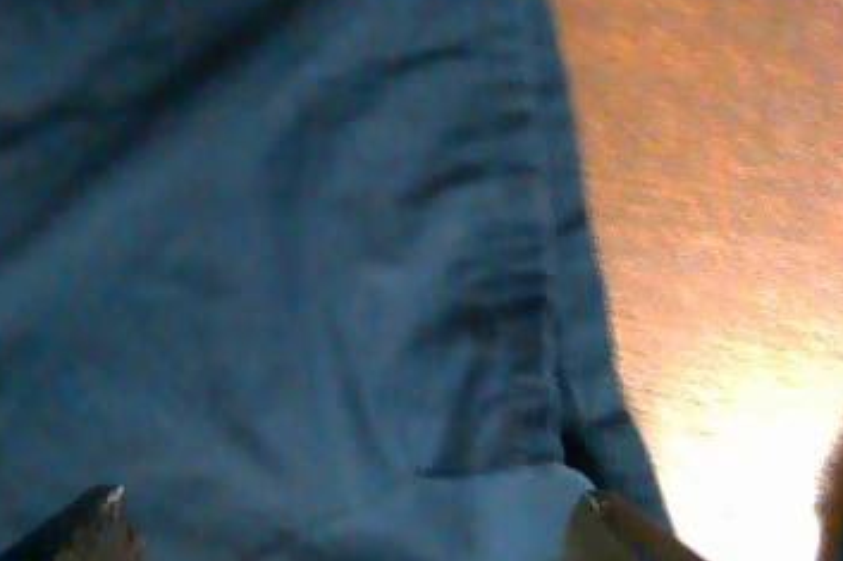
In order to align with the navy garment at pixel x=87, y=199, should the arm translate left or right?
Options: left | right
left
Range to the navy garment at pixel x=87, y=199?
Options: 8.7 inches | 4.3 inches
8.7 inches
